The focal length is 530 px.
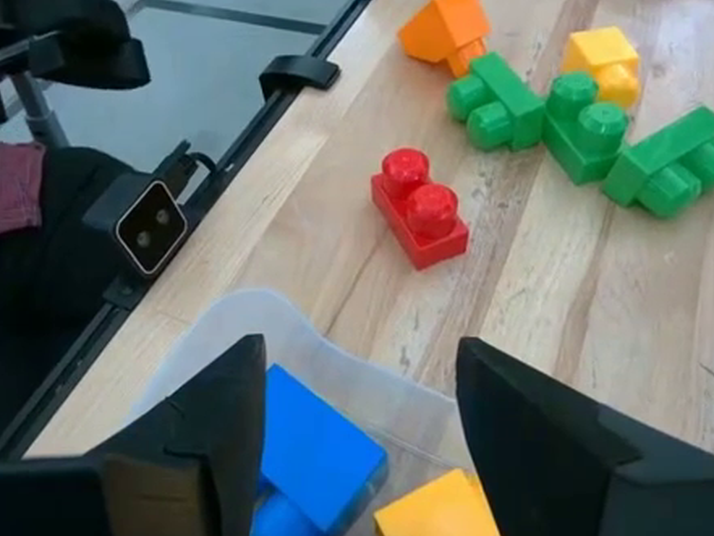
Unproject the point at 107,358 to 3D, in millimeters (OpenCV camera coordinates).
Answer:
(-139, 50, 279)

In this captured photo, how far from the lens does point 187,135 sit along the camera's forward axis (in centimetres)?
162.1

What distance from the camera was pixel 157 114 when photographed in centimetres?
170.6

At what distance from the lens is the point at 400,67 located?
15.97 inches

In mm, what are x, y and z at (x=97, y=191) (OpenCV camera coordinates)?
(-321, -94, 620)

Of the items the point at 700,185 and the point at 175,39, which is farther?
the point at 175,39

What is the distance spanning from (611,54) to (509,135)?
83 mm

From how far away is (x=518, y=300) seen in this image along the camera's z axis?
0.924ft

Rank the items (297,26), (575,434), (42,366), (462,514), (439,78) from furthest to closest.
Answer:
(297,26) > (42,366) > (439,78) > (462,514) > (575,434)

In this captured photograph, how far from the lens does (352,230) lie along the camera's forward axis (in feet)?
1.042

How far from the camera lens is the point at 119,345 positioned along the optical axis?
0.930 ft

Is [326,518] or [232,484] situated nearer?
[232,484]

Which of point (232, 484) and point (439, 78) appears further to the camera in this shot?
point (439, 78)

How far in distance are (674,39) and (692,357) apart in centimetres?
26.1

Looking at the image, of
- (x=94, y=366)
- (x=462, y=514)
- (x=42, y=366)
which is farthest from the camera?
(x=42, y=366)

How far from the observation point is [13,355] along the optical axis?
0.535 metres

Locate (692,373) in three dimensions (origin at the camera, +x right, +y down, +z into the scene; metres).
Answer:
(0.155, 0.049, 0.254)

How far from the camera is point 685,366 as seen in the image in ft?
0.838

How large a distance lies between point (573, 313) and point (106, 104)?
1887 millimetres

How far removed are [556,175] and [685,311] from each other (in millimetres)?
106

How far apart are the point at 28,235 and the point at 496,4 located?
21.55 inches

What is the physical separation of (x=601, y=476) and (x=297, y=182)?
30.1 cm

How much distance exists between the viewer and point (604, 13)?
42.3 centimetres
